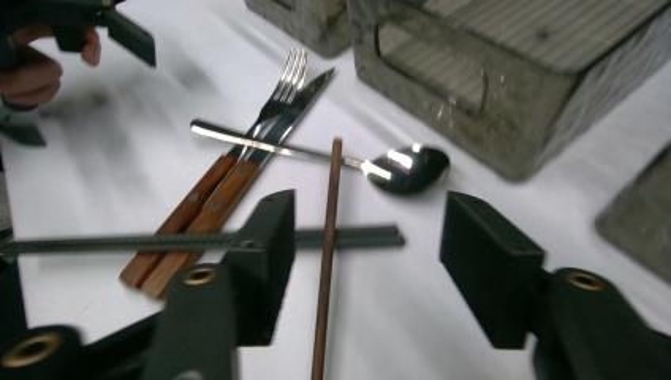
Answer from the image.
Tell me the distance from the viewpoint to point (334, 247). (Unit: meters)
0.186 m.
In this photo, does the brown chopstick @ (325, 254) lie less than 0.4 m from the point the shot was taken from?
Yes.
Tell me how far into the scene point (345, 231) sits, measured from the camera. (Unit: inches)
7.4 in.
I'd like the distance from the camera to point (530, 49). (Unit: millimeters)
256 mm.
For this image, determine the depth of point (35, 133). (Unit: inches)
7.6 in.
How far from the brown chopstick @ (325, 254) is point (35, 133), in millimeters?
177 mm.
